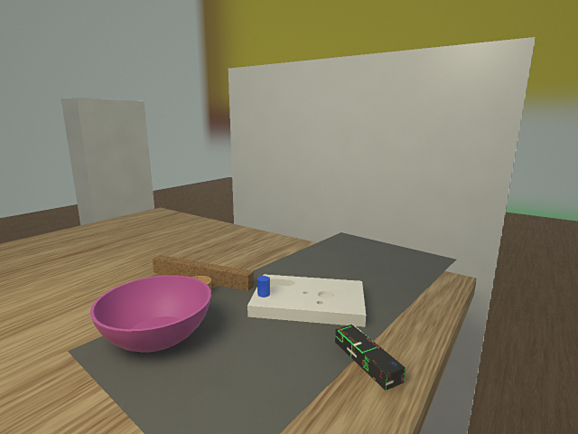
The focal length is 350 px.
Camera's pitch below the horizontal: 15°
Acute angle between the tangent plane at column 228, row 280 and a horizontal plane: 90°
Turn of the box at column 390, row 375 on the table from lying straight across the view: 63°
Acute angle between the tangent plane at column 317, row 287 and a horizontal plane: 1°
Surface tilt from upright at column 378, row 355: 90°
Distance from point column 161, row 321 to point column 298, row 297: 165mm
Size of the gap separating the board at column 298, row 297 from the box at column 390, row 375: 24mm
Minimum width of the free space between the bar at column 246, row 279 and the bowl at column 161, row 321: 74mm
